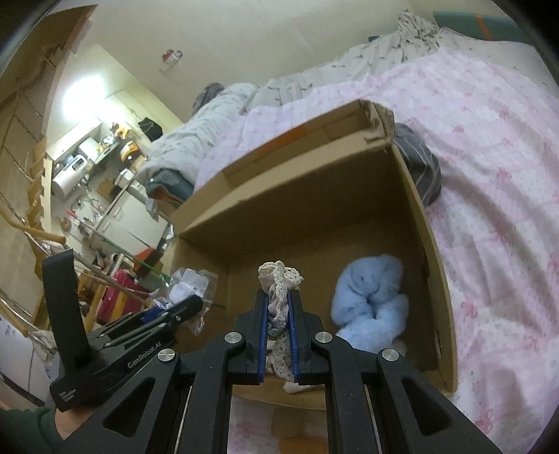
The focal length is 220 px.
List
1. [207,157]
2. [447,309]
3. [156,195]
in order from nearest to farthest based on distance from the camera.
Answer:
[447,309]
[156,195]
[207,157]

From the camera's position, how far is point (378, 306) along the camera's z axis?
0.550 feet

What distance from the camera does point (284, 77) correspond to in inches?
38.11

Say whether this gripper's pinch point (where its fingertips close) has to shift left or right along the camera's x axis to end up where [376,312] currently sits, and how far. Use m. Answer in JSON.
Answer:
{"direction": "right", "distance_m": 0.084}

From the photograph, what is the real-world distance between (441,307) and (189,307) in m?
0.213

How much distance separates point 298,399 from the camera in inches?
4.81

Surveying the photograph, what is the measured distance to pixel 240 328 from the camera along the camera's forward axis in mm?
87

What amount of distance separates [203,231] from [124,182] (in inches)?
111.15

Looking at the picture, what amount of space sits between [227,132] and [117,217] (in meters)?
2.193

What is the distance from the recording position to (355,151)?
0.160 meters

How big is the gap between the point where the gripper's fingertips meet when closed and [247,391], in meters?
0.092

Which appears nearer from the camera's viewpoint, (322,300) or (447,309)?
(447,309)

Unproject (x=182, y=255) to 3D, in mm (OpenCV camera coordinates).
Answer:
(-130, 18, 274)

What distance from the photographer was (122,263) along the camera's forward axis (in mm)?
1951

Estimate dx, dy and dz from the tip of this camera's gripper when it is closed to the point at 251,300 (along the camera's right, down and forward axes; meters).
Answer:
(-0.038, 0.046, 0.164)

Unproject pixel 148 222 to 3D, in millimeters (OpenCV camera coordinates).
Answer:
(-1664, -251, 2411)

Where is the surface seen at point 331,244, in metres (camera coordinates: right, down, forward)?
(0.065, 0.002, 0.256)

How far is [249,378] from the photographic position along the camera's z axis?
0.064 metres

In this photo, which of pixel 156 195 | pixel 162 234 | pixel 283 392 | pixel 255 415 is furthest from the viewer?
pixel 162 234

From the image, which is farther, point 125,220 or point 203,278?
point 125,220

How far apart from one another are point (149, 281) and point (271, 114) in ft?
5.328

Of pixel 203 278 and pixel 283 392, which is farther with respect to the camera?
pixel 203 278

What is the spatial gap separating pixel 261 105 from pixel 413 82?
604 millimetres

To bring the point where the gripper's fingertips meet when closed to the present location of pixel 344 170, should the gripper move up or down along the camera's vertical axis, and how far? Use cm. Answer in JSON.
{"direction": "up", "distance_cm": 9.8}

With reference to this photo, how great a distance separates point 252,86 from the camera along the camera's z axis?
101.8 cm

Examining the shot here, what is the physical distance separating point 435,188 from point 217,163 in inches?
22.57

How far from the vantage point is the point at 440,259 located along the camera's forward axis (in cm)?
9.8
